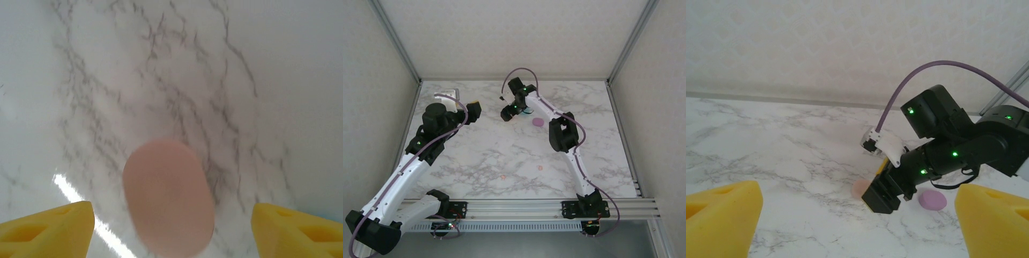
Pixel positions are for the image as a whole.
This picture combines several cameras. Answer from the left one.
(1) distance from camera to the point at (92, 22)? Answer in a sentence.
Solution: The point at (92, 22) sits about 12.9 centimeters away.
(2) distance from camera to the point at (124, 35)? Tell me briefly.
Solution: 12.6 centimeters from the camera.
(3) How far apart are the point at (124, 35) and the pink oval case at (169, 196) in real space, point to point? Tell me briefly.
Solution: Somewhere around 9.6 centimeters.
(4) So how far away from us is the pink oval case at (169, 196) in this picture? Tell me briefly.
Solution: Around 10.0 centimeters.
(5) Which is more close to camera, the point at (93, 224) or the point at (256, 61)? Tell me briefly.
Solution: Going with the point at (93, 224).
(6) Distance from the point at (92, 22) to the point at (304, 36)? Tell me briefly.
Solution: About 12.2 centimeters, straight-line.
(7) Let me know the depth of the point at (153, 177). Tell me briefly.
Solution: Estimated at 10.2 centimeters.
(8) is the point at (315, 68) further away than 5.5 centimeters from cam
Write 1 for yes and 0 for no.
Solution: 1
